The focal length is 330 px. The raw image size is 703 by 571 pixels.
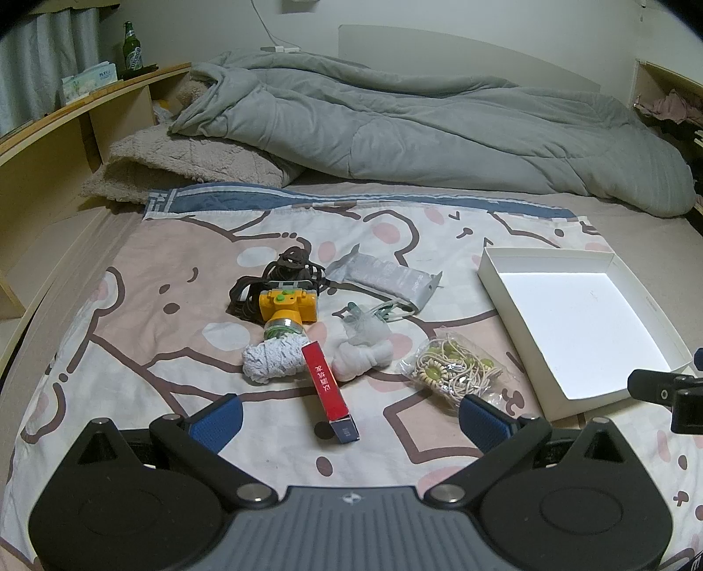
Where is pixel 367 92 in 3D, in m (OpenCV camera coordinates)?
(0.049, -0.649, 0.768)

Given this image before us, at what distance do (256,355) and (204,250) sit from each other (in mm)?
273

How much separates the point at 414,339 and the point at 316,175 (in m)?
0.558

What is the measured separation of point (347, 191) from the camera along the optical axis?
2.304ft

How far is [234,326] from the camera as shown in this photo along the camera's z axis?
15.97 inches

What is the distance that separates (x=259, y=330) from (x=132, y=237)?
1.069 ft

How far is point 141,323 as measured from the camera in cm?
38.2

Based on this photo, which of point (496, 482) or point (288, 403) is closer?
point (496, 482)

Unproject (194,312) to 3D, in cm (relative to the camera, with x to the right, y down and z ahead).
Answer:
(-21.1, -1.1, 41.2)

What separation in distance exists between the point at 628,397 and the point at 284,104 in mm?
854

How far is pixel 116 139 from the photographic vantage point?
2.398ft

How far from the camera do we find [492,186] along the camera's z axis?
2.351ft

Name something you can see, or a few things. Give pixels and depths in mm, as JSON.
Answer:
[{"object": "red box", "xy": [330, 386], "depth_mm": 293}]

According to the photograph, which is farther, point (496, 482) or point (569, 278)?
point (569, 278)

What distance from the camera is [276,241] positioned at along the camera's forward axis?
53.1cm

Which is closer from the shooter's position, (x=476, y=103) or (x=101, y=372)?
(x=101, y=372)

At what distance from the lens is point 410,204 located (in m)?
0.569

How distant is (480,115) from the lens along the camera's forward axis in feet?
2.351
